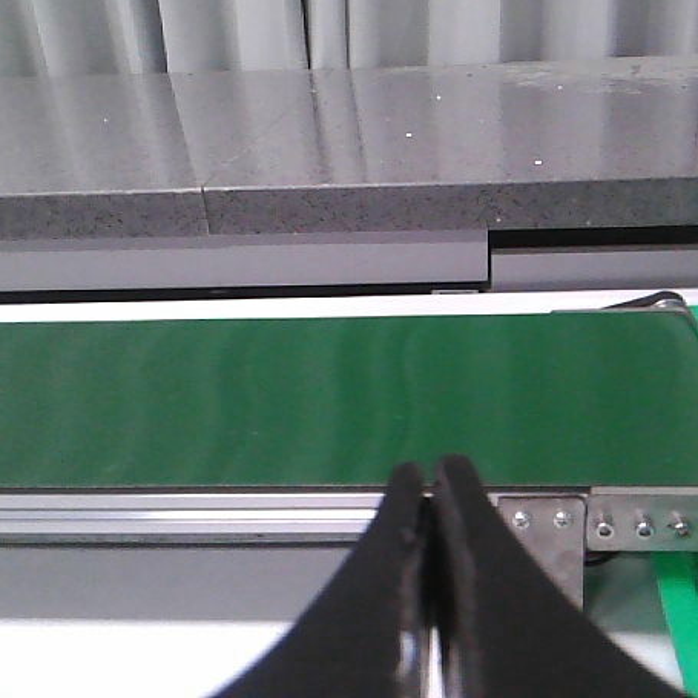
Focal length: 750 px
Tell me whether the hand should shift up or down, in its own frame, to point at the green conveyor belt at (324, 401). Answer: Down.
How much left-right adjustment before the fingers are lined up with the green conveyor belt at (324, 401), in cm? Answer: Left: 5cm.
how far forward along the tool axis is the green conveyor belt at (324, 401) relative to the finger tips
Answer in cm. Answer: 22cm.
